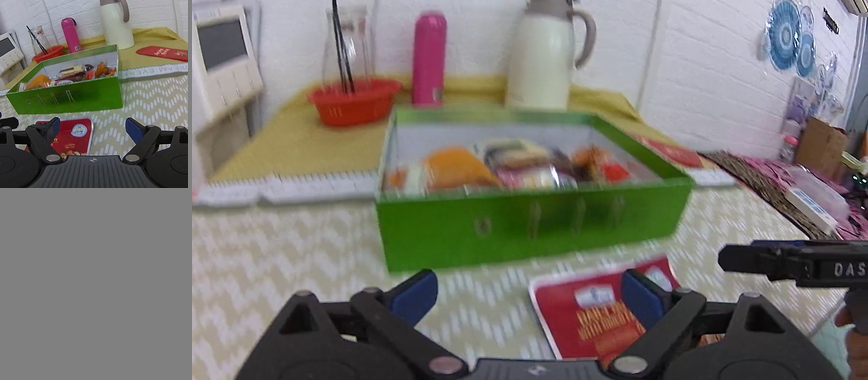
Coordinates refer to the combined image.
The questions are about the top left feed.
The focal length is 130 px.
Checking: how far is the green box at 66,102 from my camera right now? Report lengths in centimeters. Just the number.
26.3
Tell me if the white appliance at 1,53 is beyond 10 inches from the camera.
yep
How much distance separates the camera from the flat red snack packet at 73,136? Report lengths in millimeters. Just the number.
215
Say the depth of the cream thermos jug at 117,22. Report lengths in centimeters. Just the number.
49.6
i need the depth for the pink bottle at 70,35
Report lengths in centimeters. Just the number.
60.0
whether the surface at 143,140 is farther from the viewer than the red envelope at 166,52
nope
